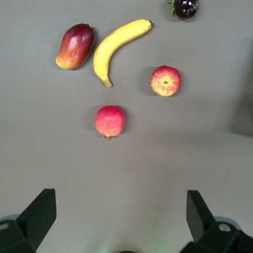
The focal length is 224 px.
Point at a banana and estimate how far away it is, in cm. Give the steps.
Position in the image: (112, 46)
Endpoints: (97, 76), (135, 20)
Apparent span = sqrt((135 - 97)^2 + (76 - 20)^2) = 68 px
True span ≈ 16.3 cm
Depth = focal length * true span / apparent span = 224 * 16.3 / 68 = 53.7 cm
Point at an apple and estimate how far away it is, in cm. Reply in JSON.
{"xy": [165, 81], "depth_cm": 52.2}
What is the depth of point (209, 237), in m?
0.097
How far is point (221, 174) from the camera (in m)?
0.631
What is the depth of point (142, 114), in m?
0.604
